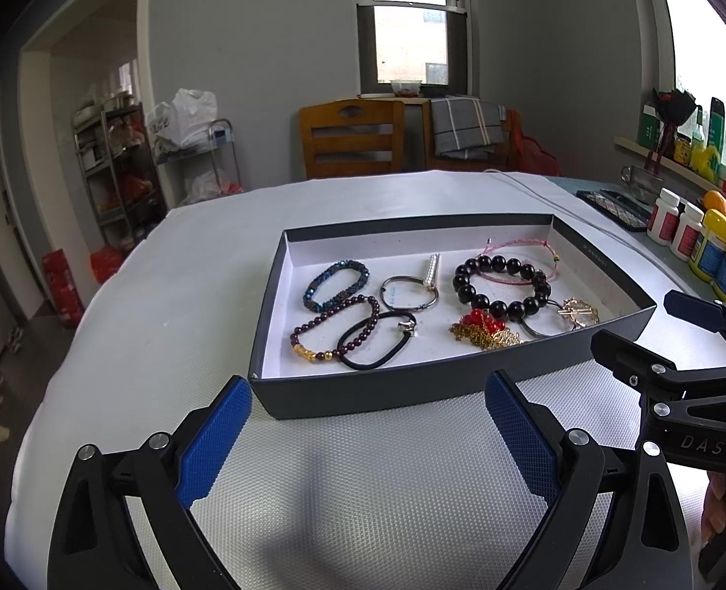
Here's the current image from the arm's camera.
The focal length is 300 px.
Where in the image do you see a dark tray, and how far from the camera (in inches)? <408, 392>, 6 in
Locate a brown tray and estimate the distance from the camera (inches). I can't find the brown tray in this picture.
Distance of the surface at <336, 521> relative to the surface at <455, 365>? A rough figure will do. 4 in
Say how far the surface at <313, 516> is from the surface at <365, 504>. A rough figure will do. 1 in
